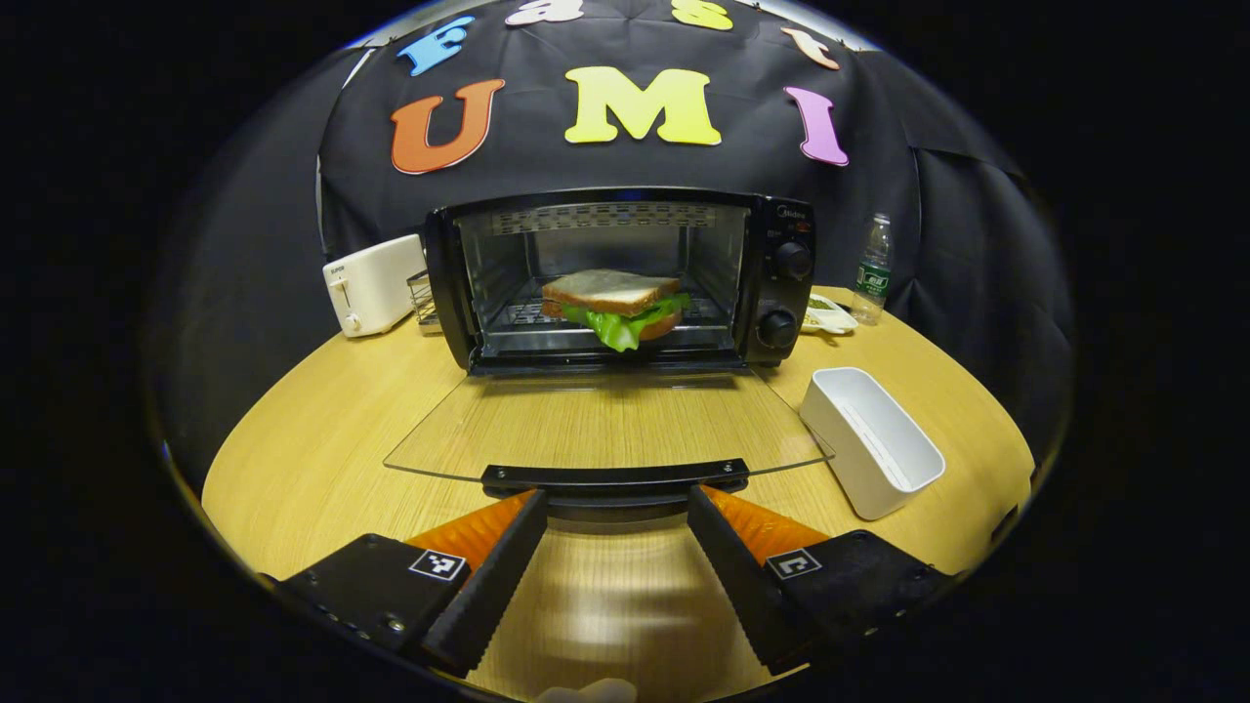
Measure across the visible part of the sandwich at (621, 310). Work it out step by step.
True span ~ 13.1 cm
Edges: (543, 300), (680, 319)
Apparent span = sqrt((680 - 543)**2 + (319 - 300)**2) = 138 px
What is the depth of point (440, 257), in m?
0.218
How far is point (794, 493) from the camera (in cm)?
17.7
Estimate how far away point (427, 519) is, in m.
0.160
